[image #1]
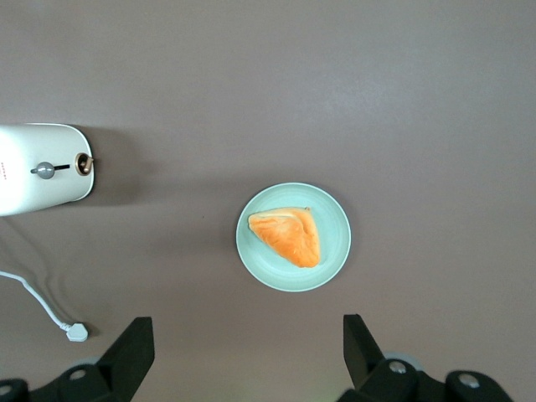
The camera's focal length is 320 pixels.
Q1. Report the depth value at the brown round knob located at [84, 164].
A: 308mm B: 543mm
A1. B

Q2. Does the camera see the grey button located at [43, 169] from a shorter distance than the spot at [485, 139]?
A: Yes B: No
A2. A

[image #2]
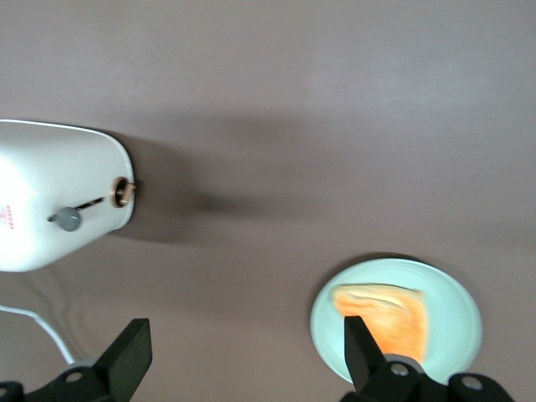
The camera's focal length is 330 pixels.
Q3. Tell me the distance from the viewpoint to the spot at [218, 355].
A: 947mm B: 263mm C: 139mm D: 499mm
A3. D

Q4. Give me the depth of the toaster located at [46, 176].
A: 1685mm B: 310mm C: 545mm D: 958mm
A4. B

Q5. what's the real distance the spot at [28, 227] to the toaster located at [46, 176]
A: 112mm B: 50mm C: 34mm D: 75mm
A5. B

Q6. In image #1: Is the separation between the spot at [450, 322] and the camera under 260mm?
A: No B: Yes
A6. A

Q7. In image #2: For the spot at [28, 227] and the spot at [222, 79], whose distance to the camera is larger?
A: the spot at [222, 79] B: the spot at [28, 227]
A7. A

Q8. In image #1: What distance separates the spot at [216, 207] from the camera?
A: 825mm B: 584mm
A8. B

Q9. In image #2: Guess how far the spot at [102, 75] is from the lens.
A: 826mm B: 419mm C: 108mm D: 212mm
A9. B

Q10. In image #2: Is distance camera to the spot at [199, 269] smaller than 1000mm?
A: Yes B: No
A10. A

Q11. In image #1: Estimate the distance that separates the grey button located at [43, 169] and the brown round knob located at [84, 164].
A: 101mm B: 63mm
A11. A

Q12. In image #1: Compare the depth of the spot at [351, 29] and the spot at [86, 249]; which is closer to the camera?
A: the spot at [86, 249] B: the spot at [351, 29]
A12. B

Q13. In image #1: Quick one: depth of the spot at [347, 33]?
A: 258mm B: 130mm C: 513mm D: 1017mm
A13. C

